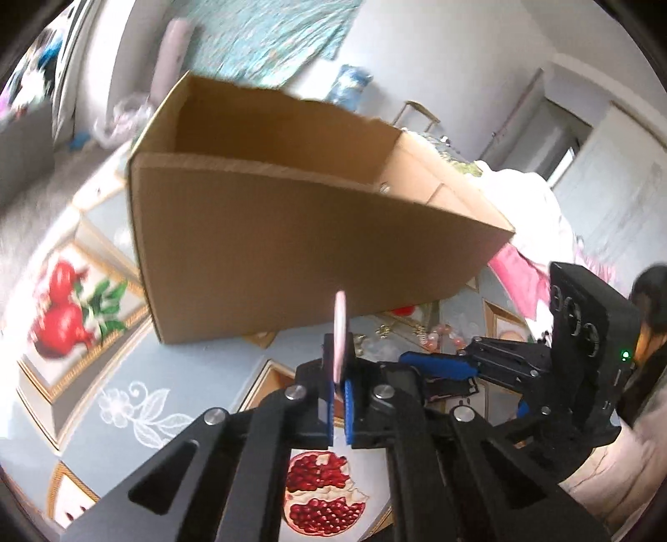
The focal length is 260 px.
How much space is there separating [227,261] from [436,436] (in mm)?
99

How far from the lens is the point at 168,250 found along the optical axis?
80 millimetres

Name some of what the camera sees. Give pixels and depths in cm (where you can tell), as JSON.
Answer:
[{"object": "open cardboard box", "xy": [292, 250], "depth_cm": 10.9}, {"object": "thin pink disc", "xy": [340, 334]}, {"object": "tabletop", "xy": [138, 375], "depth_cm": 10.8}]

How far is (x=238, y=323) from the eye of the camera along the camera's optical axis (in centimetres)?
14.2

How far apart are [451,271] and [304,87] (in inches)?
79.46

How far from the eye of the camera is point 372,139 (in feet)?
1.10

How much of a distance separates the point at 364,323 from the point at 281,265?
114 mm

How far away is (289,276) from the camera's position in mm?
124

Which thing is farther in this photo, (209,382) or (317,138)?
(317,138)

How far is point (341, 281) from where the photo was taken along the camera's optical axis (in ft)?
0.49

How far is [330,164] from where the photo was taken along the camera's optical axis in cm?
34.9

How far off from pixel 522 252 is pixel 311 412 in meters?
0.65

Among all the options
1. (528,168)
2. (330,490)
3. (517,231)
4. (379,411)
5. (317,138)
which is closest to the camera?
(379,411)

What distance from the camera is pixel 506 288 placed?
37.2cm

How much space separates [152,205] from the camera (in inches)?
2.50

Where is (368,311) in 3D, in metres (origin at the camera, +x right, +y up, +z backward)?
(0.029, -0.025, -0.211)

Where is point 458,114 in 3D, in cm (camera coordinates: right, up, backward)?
(117.4, 156.4, -182.8)

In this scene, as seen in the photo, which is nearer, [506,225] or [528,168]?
[506,225]
